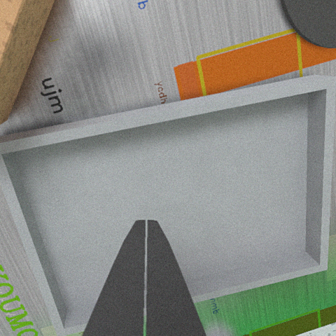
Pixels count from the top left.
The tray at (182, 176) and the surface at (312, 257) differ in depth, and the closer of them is the tray at (182, 176).
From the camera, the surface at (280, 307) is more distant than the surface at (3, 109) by 12.2 cm.
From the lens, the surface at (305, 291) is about 28.1 cm away.
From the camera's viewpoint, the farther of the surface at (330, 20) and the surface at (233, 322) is the surface at (233, 322).
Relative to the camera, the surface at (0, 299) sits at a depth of 22.3 cm.
